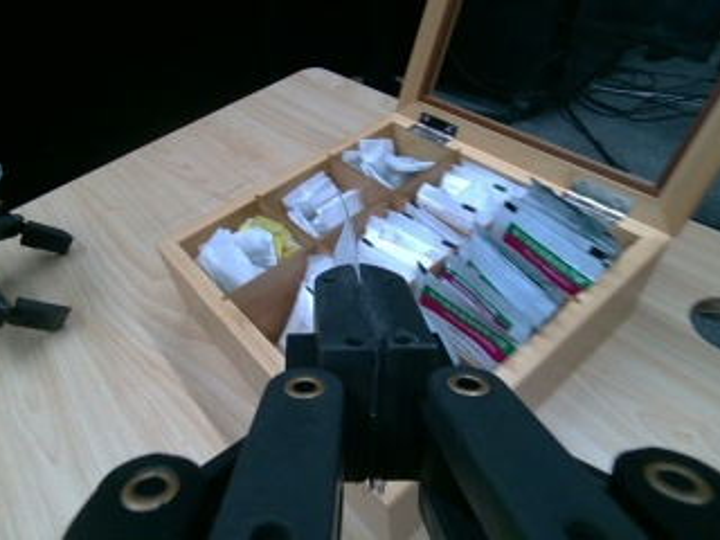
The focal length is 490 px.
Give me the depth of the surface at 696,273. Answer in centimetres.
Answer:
approximately 37.9 centimetres
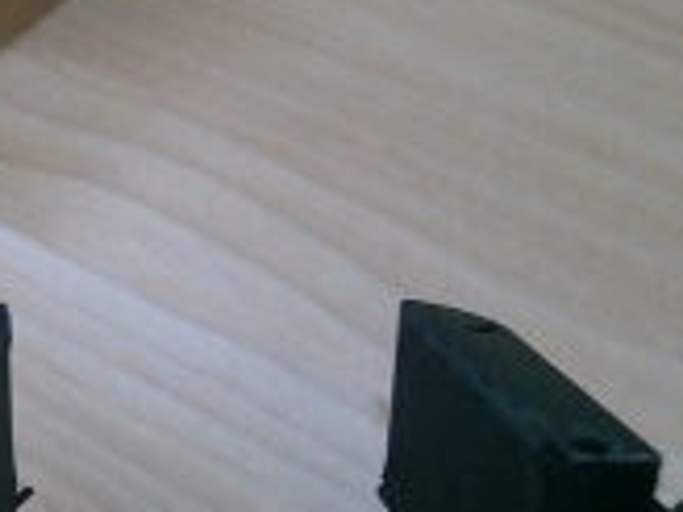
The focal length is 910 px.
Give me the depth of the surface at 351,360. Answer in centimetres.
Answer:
approximately 16.5 centimetres
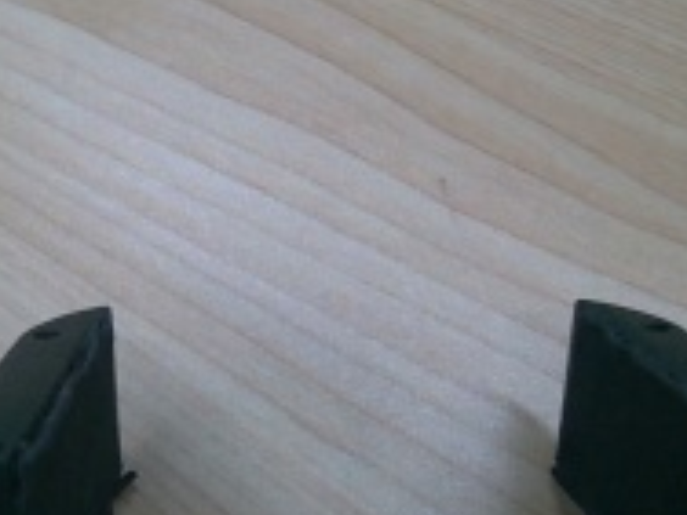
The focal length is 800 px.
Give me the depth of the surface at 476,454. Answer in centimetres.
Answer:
approximately 10.8 centimetres
